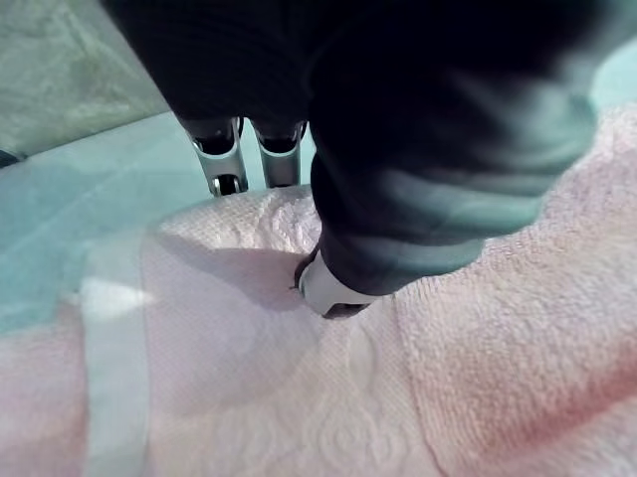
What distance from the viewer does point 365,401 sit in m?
0.12

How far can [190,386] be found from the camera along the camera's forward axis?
5.05 inches

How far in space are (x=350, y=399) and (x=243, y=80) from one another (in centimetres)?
12.0

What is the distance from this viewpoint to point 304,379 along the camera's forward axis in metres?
0.13

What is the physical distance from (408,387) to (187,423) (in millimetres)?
92

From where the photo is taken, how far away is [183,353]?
0.437 ft

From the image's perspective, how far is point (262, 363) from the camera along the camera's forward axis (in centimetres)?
12.9

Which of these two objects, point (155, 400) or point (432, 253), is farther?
point (155, 400)

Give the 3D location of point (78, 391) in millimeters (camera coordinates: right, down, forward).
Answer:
(-112, 64, 133)

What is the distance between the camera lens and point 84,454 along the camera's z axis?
0.12 meters

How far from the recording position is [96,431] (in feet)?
0.41

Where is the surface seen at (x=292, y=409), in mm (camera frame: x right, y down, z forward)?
(-15, 67, 125)

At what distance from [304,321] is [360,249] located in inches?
2.80

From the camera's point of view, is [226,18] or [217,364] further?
[217,364]

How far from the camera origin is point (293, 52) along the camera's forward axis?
0.188ft

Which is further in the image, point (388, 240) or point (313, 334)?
point (313, 334)

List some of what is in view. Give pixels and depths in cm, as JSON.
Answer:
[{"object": "pink towel", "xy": [250, 378], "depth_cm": 12.8}]

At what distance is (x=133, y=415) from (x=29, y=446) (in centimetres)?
4.7
